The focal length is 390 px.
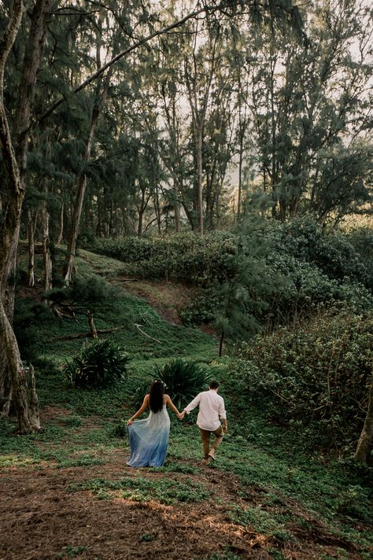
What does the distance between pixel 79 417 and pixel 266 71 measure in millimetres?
26651

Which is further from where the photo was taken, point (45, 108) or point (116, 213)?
point (116, 213)

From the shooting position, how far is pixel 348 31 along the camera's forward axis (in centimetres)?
2427

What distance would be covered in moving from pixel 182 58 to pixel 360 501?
24536mm

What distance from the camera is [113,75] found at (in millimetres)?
15703

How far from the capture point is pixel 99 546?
298cm

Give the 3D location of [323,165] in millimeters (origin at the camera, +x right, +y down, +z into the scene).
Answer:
(9179, -7697, 26469)

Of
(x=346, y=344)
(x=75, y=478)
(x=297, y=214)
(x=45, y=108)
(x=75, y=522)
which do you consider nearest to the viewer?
(x=75, y=522)

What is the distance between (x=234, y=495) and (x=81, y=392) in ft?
20.6

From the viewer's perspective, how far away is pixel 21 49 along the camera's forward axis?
9180 millimetres

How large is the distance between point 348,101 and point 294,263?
1307cm

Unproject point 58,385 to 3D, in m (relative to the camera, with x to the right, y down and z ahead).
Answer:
(-3.40, 2.79, 10.45)

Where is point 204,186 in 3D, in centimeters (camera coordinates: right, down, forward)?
(163, -827, 3462)

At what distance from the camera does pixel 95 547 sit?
9.73ft

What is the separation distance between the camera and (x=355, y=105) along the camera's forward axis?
2591 cm

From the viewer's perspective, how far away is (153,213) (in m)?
41.9

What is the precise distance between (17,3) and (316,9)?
773 inches

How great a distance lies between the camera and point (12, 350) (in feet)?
22.1

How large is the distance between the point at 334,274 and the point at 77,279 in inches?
674

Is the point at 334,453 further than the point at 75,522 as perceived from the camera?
Yes

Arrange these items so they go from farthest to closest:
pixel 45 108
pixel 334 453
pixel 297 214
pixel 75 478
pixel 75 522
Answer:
pixel 297 214
pixel 45 108
pixel 334 453
pixel 75 478
pixel 75 522

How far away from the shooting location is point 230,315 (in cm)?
1309

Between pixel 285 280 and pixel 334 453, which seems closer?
pixel 334 453
